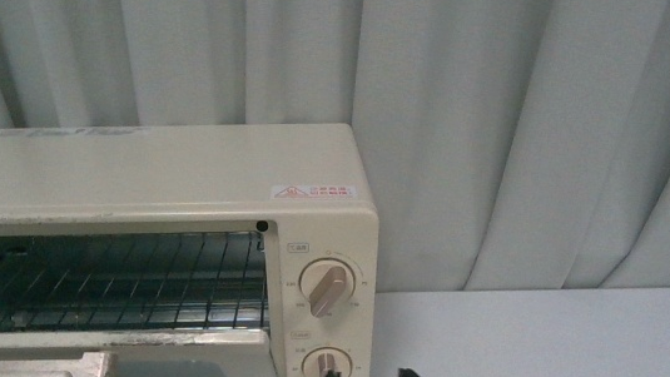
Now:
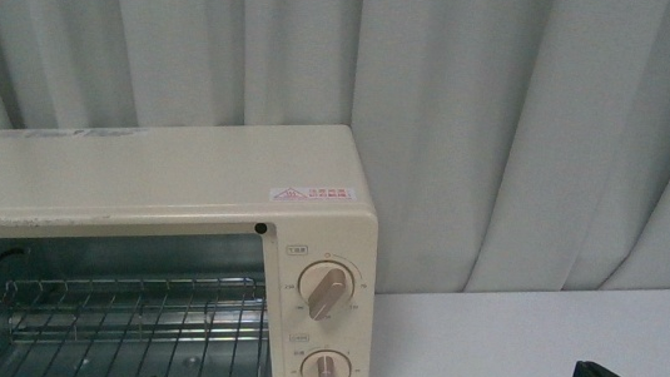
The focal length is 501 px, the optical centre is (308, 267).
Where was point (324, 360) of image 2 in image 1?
[325, 357]
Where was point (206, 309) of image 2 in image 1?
[207, 307]
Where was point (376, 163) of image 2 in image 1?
[376, 161]
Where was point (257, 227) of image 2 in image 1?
[258, 225]
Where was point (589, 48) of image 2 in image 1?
[589, 46]
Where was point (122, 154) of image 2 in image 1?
[123, 152]
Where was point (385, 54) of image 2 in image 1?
[385, 53]
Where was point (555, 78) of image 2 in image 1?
[555, 76]
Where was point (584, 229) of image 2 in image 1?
[584, 228]
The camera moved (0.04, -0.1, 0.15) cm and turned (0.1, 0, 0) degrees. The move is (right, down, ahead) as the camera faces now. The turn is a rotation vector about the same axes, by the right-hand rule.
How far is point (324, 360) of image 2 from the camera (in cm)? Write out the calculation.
In image 1: (325, 357)
Lens distortion: small
Corrected for the turn = (325, 357) rotated by (-0.1, 0, 0) degrees = (325, 358)
Disparity in y = 358 - 360 = -2 px, too small to triangulate
Depth by eye ≈ 35.7 cm
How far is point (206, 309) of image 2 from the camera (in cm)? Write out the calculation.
In image 1: (207, 307)
Lens distortion: small
Corrected for the turn = (207, 307) rotated by (-0.1, 0, 0) degrees = (207, 308)
Disparity in x = 207 - 206 = 1 px, too small to triangulate
Depth by eye ≈ 47.5 cm
